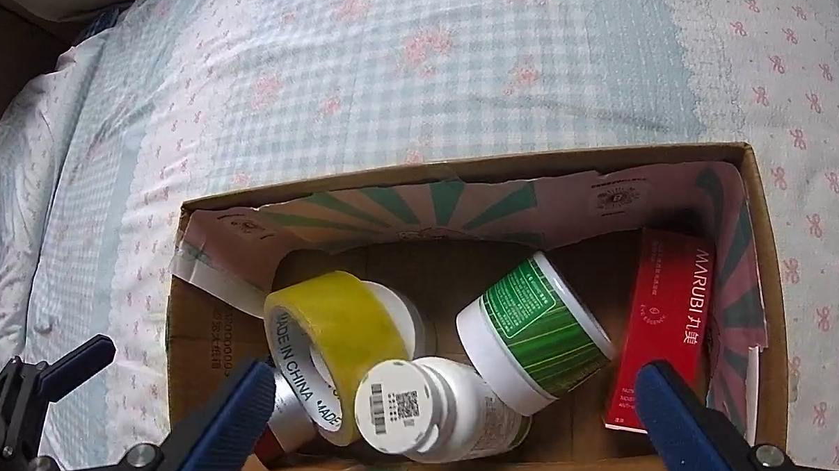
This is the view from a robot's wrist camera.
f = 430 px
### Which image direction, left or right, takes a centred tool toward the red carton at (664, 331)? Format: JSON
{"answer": "right"}

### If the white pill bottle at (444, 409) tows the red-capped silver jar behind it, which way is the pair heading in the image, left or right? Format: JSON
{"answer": "right"}

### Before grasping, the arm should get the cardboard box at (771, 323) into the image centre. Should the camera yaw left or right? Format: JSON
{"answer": "right"}

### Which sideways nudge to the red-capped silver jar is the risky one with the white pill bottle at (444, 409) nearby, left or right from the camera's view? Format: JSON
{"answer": "right"}

